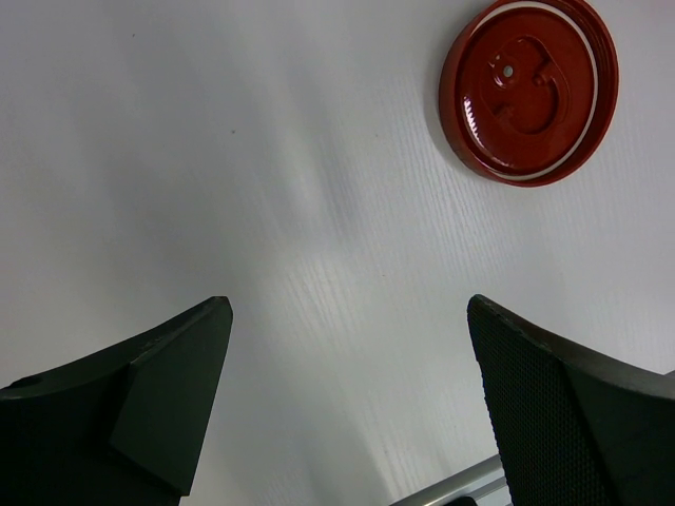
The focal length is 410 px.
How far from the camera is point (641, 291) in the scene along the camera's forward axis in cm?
32.3

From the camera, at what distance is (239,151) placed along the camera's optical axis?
0.240 m

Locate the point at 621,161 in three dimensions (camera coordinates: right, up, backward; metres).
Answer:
(0.200, 0.066, -0.293)

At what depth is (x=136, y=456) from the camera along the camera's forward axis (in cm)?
8.6

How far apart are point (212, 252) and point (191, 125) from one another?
74mm

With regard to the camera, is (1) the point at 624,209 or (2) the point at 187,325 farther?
(1) the point at 624,209

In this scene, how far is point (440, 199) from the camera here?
0.272 metres

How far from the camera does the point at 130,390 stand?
8.3 centimetres

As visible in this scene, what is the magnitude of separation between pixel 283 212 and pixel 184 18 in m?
0.117

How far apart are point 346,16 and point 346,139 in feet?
0.226

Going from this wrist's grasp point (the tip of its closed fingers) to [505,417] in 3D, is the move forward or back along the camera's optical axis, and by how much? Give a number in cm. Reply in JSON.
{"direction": "back", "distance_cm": 3.6}

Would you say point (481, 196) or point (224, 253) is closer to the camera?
point (224, 253)

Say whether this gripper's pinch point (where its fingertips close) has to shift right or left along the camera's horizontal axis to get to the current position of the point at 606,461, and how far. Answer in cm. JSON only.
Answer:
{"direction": "right", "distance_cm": 4.3}

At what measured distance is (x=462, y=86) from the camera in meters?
0.250

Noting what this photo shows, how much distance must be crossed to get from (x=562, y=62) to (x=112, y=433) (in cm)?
30.5

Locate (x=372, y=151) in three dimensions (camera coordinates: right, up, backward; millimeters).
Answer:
(19, 64, -256)

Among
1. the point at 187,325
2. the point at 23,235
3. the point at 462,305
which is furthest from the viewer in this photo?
the point at 462,305

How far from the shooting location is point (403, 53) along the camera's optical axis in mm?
246

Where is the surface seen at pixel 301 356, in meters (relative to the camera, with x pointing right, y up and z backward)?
(-0.028, -0.069, -0.277)

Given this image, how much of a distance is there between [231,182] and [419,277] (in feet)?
0.449

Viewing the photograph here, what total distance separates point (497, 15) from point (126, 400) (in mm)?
274

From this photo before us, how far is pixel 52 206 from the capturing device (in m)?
0.226

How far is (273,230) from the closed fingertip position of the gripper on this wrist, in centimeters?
11.9

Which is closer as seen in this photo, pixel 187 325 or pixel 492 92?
pixel 187 325

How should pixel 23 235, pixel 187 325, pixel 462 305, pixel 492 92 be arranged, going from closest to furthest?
pixel 187 325 < pixel 23 235 < pixel 492 92 < pixel 462 305

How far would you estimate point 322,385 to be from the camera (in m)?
0.285

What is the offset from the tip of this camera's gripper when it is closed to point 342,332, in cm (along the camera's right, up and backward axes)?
(-0.1, -3.4, -13.0)
